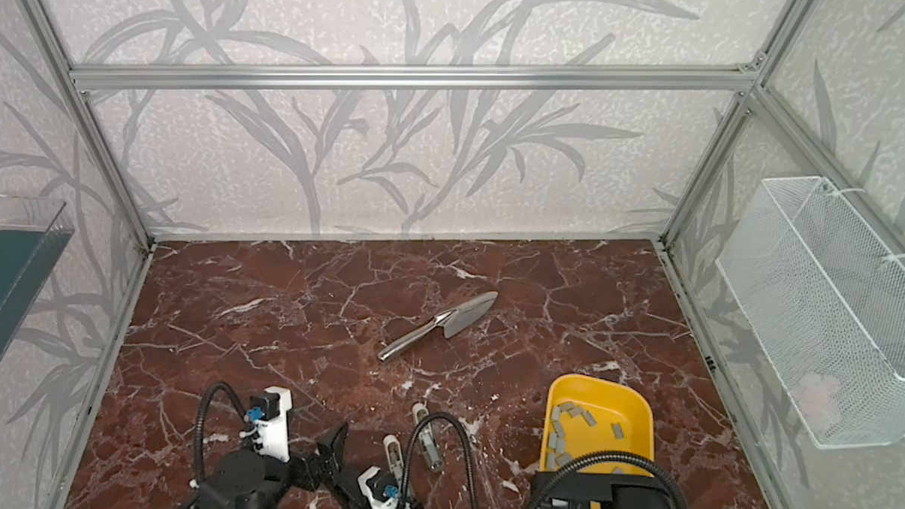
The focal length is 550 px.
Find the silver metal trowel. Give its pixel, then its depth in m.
(454, 319), 1.081 m
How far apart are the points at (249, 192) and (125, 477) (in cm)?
60.1
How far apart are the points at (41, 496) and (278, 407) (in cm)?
51.5
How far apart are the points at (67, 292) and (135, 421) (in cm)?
26.7
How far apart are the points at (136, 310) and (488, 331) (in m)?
0.706
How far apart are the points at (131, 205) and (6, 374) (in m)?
0.456
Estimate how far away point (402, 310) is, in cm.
112.1
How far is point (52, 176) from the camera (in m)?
0.951
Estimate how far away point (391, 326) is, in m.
1.089
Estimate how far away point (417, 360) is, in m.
1.041
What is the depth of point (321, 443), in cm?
72.0
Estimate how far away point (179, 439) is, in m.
0.939
